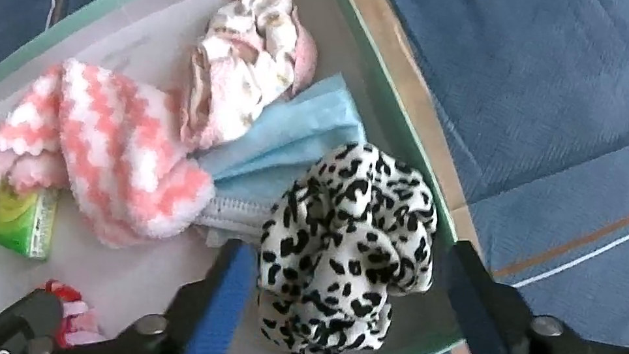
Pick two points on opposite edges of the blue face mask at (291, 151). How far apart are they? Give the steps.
Physical size: about 8.5 cm
Edge pixels: (195, 220), (356, 106)
Apparent size = sqrt((356 - 195)^2 + (220 - 106)^2) = 197 px
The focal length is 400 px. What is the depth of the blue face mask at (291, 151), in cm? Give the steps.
Distance from the camera = focal length * physical size / apparent size = 400 * 8.5 / 197 = 17.3 cm
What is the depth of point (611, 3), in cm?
18.1
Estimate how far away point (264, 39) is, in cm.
17.6
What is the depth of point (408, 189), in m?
0.137
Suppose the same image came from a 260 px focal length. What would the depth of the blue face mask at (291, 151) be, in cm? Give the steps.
Distance from the camera = focal length * physical size / apparent size = 260 * 8.5 / 197 = 11.2 cm
